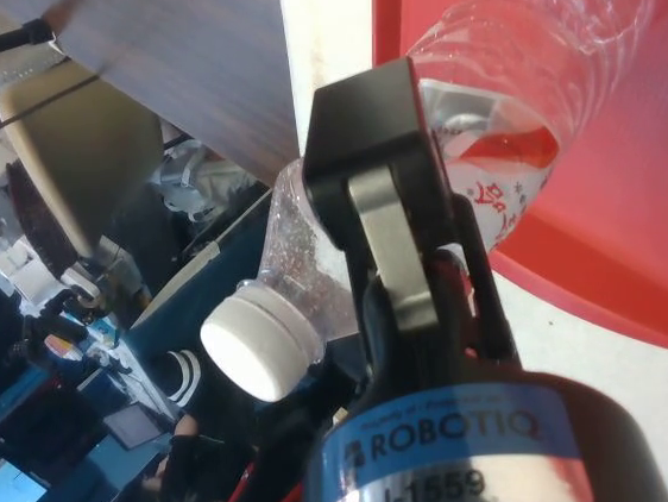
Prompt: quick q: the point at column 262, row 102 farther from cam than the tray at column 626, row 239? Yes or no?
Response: Yes

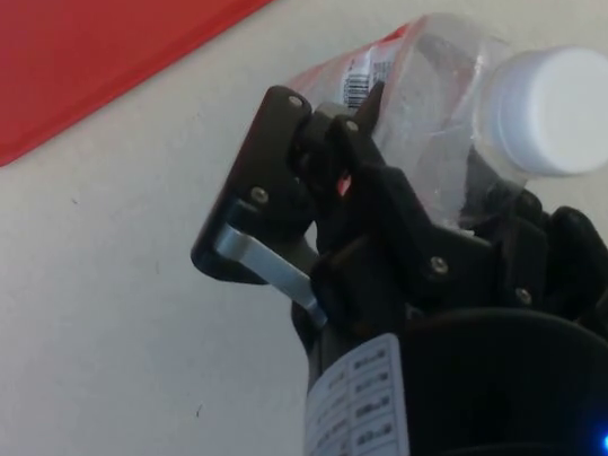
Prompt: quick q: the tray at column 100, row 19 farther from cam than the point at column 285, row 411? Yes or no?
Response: No

